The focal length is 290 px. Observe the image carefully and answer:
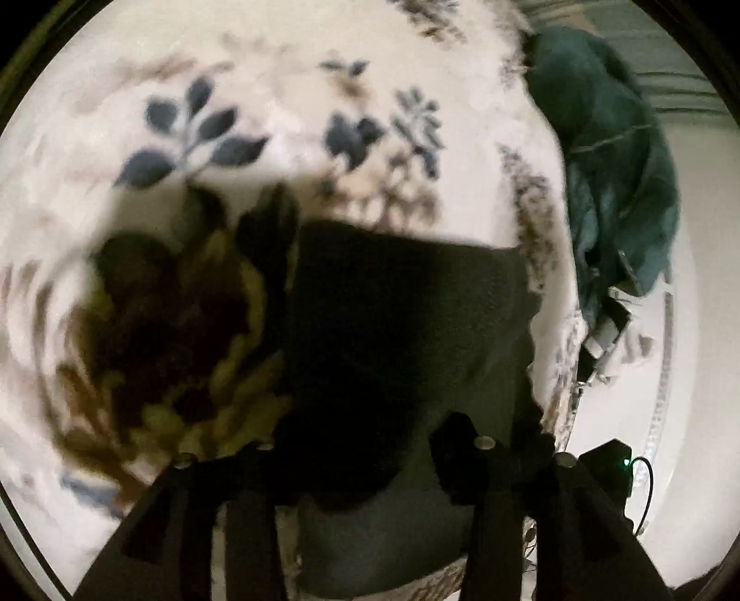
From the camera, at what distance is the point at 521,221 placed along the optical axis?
29.0 cm

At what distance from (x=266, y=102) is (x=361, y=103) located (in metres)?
0.064

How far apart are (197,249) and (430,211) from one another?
0.148 m

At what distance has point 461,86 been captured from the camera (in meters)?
0.215

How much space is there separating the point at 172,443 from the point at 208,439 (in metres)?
0.017

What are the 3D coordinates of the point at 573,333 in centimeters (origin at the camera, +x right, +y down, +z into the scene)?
(43.4, 4.9, 48.9)

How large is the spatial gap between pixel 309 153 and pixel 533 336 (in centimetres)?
32.1

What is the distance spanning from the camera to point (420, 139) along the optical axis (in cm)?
17.6

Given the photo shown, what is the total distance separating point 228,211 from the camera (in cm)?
10.1

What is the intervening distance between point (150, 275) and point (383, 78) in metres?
0.191

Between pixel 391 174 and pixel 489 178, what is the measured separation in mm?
141

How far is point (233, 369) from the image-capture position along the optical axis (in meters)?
0.105

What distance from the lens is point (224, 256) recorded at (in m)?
0.101

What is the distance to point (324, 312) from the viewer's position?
0.120 metres

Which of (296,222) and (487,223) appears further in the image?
(487,223)

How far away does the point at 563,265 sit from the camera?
0.410 metres

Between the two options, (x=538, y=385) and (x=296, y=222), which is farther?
(x=538, y=385)

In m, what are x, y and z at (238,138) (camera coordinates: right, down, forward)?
(-0.059, -0.077, 0.099)

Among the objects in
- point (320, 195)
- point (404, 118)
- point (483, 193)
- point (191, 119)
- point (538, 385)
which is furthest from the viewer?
point (538, 385)

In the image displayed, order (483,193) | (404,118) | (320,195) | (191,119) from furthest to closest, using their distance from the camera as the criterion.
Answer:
(483,193) > (404,118) > (320,195) > (191,119)

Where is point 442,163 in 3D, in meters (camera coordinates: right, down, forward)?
(0.056, -0.114, 0.193)

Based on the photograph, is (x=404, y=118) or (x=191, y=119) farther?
(x=404, y=118)

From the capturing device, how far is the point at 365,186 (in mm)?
146
